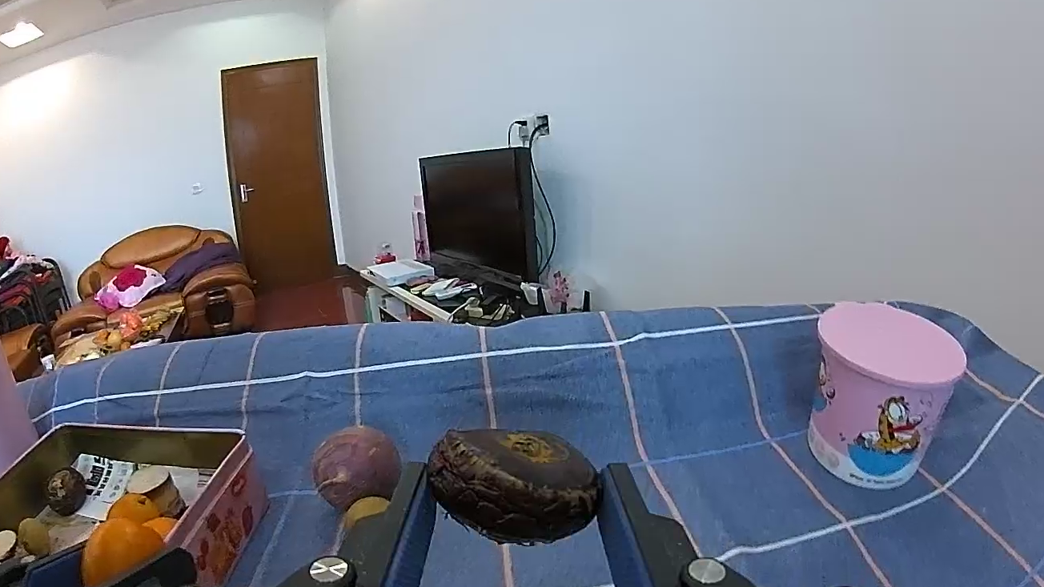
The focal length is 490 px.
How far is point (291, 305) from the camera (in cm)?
355.5
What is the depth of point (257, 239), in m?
3.766
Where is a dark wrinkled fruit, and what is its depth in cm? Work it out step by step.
Location: (522, 488)
Edges: (429, 483), (600, 491)
Size in the image = √((600 − 429)² + (491 − 483)²) = 171 px
Physical size ≈ 3.9 cm
Depth = focal length × physical size / size in the image = 490 × 3.9 / 171 = 11.2 cm
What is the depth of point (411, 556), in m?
0.090
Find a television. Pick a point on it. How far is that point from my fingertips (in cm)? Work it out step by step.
Where the fingertips would meet: at (517, 484), depth ≈ 12.9 cm
Television: at (477, 195), depth ≈ 171.0 cm
Ahead = object depth − fingertip depth = 171.0 − 12.9 = 158.1 cm
Right of the fingertips ≈ -12.8 cm
Down from the fingertips ≈ -58.6 cm
Total distance = √(ahead² + right² + down²) = √(158.1² + (-12.8)² + (-58.6)²) = 169.1 cm
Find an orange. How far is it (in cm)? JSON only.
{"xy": [117, 543], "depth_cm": 11.3}
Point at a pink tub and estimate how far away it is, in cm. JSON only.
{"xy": [891, 369], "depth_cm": 20.2}
